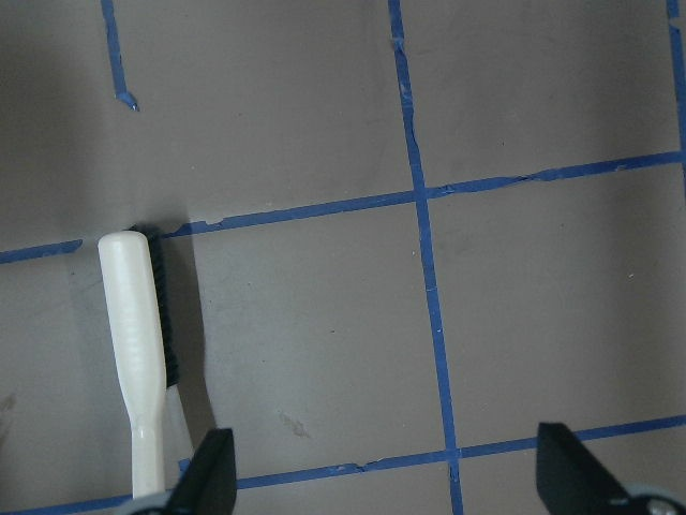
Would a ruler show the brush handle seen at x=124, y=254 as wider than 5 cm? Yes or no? no
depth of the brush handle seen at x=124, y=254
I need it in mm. 390 mm
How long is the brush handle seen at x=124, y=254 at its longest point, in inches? 8.1 in
